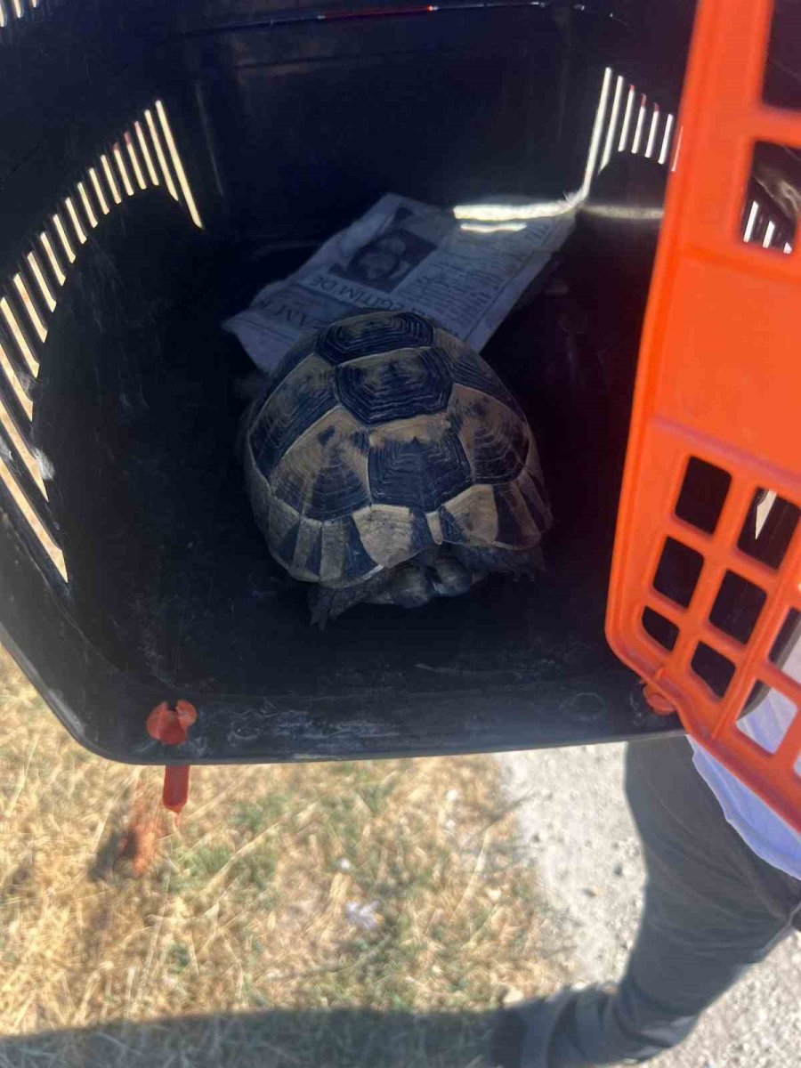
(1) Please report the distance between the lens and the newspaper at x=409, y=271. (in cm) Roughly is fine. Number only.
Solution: 72
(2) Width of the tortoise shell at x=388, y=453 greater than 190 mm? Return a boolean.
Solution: False
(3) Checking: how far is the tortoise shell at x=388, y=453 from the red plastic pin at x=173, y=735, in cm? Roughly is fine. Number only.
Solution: 17
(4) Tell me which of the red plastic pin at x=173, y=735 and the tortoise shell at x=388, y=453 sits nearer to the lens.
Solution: red plastic pin
